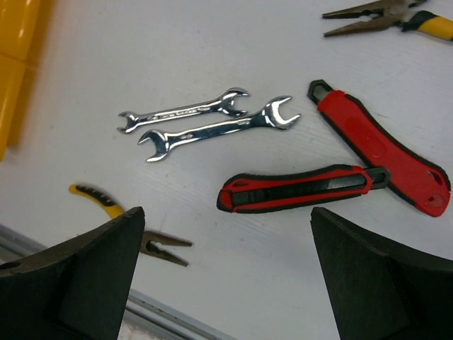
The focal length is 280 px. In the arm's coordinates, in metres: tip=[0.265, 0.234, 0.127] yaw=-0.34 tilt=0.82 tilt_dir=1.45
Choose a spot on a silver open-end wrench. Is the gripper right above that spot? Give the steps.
Silver open-end wrench: pixel (222, 104)
Going straight down, the gripper lands at: (255, 190)
Offset right in the picture: about -0.035 m
Offset up in the picture: about 0.085 m
Picture right, in the arm's axes = (cos(yaw), sin(yaw)) = (cos(-0.34), sin(-0.34)) = (0.943, -0.333)
Picture up, in the arm's axes = (-sin(yaw), cos(yaw)) = (0.333, 0.943)
Move = offset right * picture right + offset up * picture up = -0.035 * (0.943, -0.333) + 0.085 * (0.333, 0.943) = (-0.005, 0.092) m
Target = tip + move = (0.265, 0.234) + (-0.005, 0.092) = (0.260, 0.326) m
Length of the move = sqrt((-0.005)^2 + 0.092^2) = 0.092 m
Lined up (within 0.02 m)? 0.092 >= 0.02, so no
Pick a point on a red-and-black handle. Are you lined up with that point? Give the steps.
Red-and-black handle: pixel (245, 194)
Going straight down, the gripper lands at: (255, 190)
Offset right in the picture: about -0.010 m
Offset up in the picture: about -0.004 m
Picture right, in the arm's axes = (cos(yaw), sin(yaw)) = (cos(-0.34), sin(-0.34)) = (0.943, -0.333)
Picture up, in the arm's axes = (-sin(yaw), cos(yaw)) = (0.333, 0.943)
Move = offset right * picture right + offset up * picture up = -0.010 * (0.943, -0.333) + (-0.004) * (0.333, 0.943) = (-0.011, 0.000) m
Target = tip + move = (0.265, 0.234) + (-0.011, 0.000) = (0.254, 0.234) m
Length of the move = sqrt((-0.011)^2 + 0.000^2) = 0.011 m
Lined up (within 0.02 m)? 0.011 < 0.02, so yes
